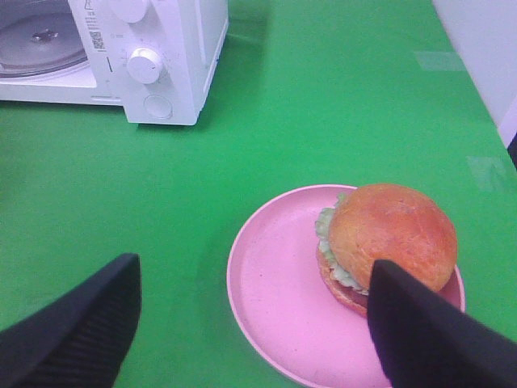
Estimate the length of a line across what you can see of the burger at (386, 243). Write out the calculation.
Physical size: about 11.8 cm
Opposite edges: (319, 266), (450, 223)
Size in the image = sqrt((450 - 319)^2 + (266 - 223)^2) = 138 px
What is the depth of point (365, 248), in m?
0.312
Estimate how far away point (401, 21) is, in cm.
73.3
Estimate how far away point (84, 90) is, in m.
0.496
